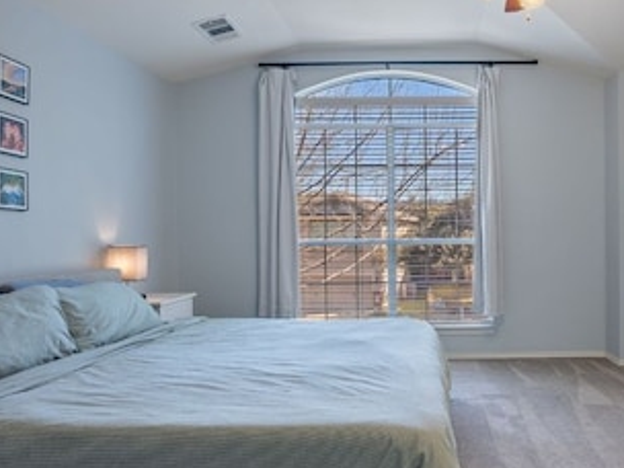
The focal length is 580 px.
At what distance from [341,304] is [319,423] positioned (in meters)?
3.60

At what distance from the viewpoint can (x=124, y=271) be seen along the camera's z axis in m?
4.39

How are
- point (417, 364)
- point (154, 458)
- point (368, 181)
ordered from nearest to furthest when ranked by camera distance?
point (154, 458) → point (417, 364) → point (368, 181)

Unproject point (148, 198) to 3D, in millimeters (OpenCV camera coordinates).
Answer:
(-1287, -296, 5105)

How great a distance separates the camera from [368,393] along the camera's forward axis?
204 cm

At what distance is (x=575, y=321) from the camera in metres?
4.80

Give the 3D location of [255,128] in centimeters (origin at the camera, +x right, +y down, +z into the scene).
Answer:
(-46, -95, 539)

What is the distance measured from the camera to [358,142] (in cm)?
532

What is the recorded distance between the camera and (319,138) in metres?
5.38

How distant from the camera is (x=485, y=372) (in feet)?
14.6

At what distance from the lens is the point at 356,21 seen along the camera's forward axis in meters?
4.49

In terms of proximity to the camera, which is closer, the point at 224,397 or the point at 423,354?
the point at 224,397

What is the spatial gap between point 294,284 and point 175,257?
1.11 m

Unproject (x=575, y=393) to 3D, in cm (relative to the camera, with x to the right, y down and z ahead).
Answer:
(186, 112, 378)

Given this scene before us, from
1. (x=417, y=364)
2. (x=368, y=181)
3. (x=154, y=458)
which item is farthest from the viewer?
(x=368, y=181)

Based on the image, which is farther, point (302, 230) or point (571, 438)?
point (302, 230)

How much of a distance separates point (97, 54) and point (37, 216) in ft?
4.31

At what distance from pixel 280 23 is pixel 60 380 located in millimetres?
3186

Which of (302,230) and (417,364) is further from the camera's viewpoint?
(302,230)

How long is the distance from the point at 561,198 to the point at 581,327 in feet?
3.85

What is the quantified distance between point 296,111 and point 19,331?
3.29 m

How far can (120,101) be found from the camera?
185 inches

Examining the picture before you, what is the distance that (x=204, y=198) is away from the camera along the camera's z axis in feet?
18.0
